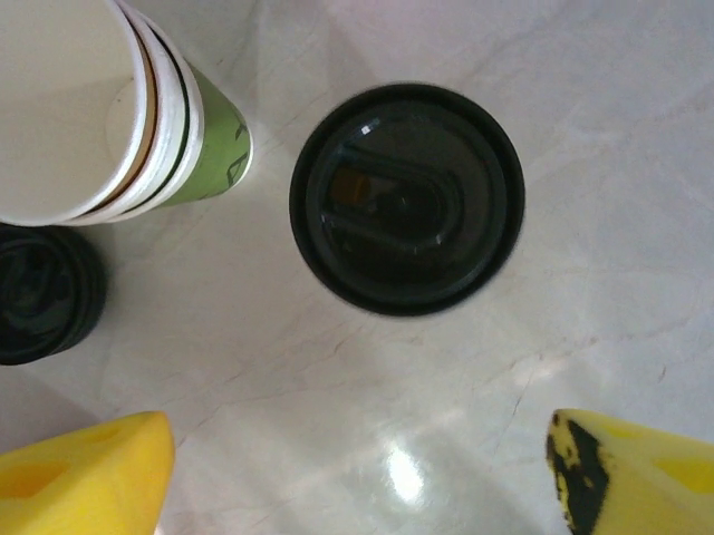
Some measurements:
Q1. What's the z-distance of the takeout coffee at column 407, row 198 from the camera?
A1. 6.1in.

Q2. Distance of the stacked cups at column 100, row 112 from the lens?
A2. 8.8in.

Q3. Does the point at column 475, row 401 fall at a range of less than 6in from the camera? Write 1 for yes and 0 for no.
A3. 0

Q4. Estimate depth: the table at column 580, row 301.
A4. 10.7in.

Q5. What's the range from the camera to the point at column 613, row 466?
A5. 2.8in.

Q6. Could you estimate how far the point at column 469, row 203 is from the camera?
A6. 6.0in.

Q7. depth of the point at column 77, row 274
A7. 10.5in.

Q8. In this picture, how far from the camera is the point at column 698, row 331?
A8. 10.5in.

